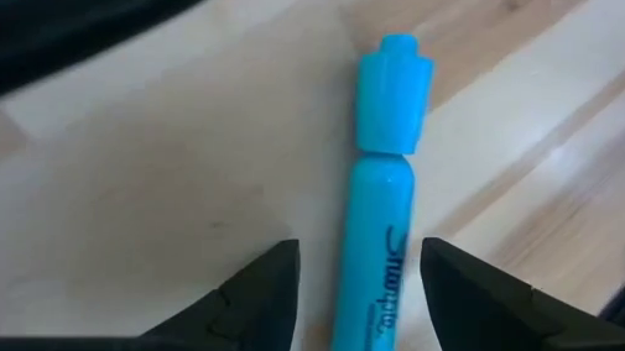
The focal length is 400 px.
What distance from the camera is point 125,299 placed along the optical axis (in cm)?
9.2

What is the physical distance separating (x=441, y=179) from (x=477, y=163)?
14 mm

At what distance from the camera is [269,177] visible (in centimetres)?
9.9

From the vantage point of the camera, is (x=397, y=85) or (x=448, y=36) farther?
(x=448, y=36)

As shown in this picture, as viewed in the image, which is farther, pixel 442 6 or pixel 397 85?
pixel 442 6

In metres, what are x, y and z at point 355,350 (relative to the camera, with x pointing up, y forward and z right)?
(-0.043, 0.096, 0.011)

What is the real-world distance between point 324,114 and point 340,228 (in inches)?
1.17

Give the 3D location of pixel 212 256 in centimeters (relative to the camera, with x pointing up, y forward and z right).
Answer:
(-2.0, 9.7, -2.4)

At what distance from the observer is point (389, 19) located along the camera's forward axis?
104mm

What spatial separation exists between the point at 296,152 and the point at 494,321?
57mm

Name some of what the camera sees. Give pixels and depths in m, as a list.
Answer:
- glossy blue marker (379, 235): 0.092 m

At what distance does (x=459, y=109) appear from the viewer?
11.7cm

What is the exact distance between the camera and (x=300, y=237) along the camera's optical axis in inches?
3.99

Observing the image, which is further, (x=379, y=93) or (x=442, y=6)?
(x=442, y=6)

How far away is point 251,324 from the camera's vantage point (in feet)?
0.206

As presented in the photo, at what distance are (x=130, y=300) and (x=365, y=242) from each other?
56 millimetres

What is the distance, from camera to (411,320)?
0.407 ft

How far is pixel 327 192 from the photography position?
0.335 ft
